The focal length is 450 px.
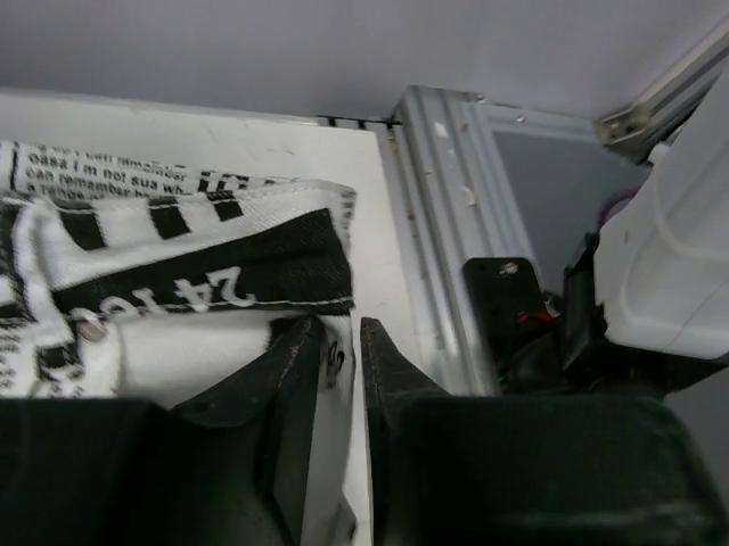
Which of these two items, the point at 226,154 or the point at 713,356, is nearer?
the point at 713,356

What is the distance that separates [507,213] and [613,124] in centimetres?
22.0

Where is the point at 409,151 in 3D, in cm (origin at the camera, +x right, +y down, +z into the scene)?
(5.1, -12.0, 42.7)

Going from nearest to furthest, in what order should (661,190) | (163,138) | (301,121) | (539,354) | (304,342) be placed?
(304,342) < (661,190) < (539,354) < (163,138) < (301,121)

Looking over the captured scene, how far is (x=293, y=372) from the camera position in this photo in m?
0.095

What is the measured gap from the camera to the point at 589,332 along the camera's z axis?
23.3cm

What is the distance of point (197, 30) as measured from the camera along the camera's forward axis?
34.2 cm

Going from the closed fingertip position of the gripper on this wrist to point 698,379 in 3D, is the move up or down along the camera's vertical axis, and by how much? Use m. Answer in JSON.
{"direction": "down", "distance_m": 0.035}

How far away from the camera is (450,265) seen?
36.8 centimetres

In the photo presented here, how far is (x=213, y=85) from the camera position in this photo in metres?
0.384

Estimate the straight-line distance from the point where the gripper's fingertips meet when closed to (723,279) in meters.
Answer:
0.156

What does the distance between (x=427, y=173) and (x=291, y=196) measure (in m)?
0.290

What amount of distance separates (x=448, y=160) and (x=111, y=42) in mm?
294

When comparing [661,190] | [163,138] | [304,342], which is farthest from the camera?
[163,138]

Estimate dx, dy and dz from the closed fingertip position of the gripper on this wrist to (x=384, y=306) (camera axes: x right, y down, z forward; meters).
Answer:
(0.027, 0.005, 0.188)

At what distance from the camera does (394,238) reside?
36.6 centimetres

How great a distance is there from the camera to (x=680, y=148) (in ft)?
0.522

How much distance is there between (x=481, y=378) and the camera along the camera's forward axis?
1.089ft

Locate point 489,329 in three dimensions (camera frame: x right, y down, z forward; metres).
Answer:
(0.103, 0.040, 0.345)

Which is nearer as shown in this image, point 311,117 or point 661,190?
point 661,190

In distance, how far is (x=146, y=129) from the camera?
0.346 m

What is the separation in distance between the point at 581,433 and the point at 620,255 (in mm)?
207

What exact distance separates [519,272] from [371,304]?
0.136 m

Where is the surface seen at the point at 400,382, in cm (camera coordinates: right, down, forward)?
(0.9, 2.1, 8.9)

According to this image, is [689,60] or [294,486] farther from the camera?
[689,60]

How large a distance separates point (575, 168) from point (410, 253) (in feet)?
0.785

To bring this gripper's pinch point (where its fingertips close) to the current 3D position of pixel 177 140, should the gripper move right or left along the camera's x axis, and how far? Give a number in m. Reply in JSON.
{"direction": "left", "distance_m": 0.135}
